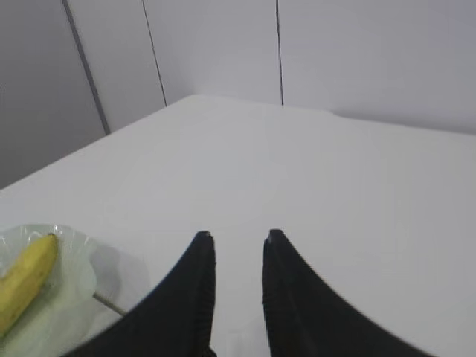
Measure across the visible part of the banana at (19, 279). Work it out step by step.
True size ~ 4.1 cm
Edges: (8, 271), (37, 293)
Size in pixels = sqrt((37 - 8)**2 + (293 - 271)**2) = 36 px
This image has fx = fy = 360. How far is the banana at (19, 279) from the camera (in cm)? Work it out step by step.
Depth = focal length * true size / size in pixels = 360 * 4.1 / 36 = 41.0 cm
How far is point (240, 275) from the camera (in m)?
0.438
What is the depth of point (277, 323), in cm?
9.2
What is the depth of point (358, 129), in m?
0.743
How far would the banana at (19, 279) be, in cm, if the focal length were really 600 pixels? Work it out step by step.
Depth = focal length * true size / size in pixels = 600 * 4.1 / 36 = 68.3 cm
